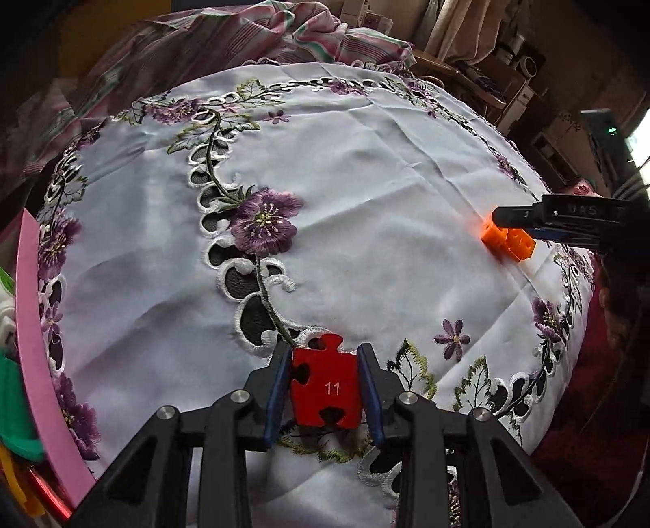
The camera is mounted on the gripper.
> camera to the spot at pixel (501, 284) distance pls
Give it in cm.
approx. 17.8cm
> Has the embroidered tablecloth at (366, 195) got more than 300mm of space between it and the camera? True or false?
false
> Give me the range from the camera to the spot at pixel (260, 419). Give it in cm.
approx. 7.0cm
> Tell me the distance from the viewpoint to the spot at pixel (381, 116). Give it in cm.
approx. 25.7cm
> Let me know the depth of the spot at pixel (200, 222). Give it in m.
approx. 0.150m
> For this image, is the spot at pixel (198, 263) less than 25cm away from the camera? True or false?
true
